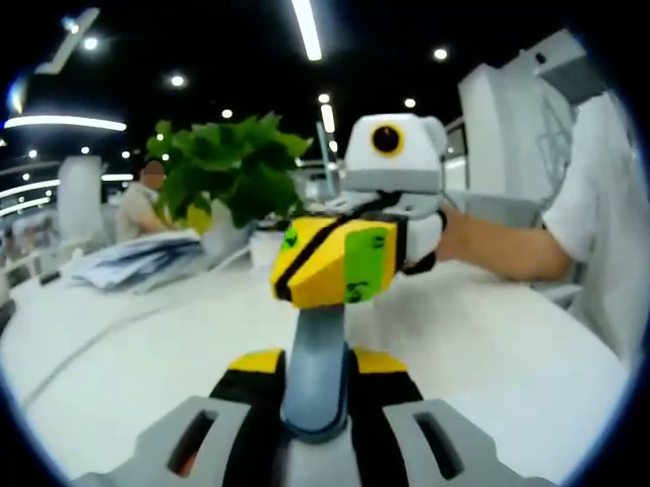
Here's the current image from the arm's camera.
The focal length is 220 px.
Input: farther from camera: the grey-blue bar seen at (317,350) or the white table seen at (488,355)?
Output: The white table
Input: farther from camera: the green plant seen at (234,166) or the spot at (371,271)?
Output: The green plant seen at (234,166)
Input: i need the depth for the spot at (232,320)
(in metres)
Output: 0.177 m
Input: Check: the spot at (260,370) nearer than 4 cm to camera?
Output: No
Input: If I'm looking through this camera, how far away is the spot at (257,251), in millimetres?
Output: 316 mm
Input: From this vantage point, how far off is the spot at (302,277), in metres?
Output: 0.073 m
